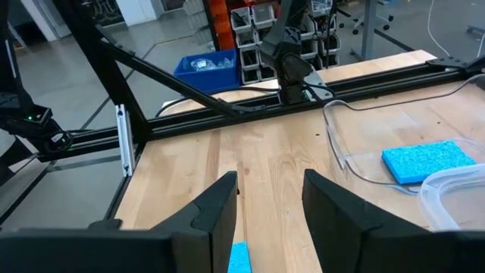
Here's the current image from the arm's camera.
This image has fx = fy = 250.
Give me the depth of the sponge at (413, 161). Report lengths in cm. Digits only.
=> 36.6
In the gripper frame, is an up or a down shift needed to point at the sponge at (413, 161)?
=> down
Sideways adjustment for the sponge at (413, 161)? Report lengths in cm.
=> 24.4 right
